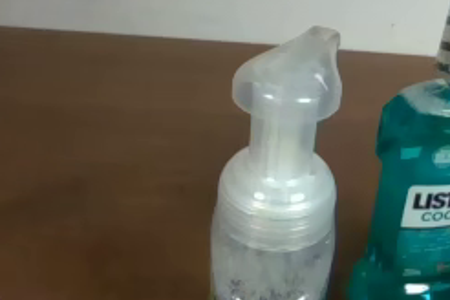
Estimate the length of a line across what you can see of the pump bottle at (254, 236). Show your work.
True size ≈ 4.3 cm
Edges: (210, 235), (335, 240)
Size in pixels = √((335 - 210)² + (240 - 235)²) = 125 px
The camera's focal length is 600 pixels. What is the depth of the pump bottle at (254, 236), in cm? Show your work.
Distance = focal length · true size / size in pixels = 600 · 4.3 / 125 = 20.6 cm
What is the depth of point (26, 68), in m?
0.528
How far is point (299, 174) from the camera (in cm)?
19.7
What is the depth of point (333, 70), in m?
0.199
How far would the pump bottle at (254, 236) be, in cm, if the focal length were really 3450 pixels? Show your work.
Distance = focal length · true size / size in pixels = 3450 · 4.3 / 125 = 118.7 cm
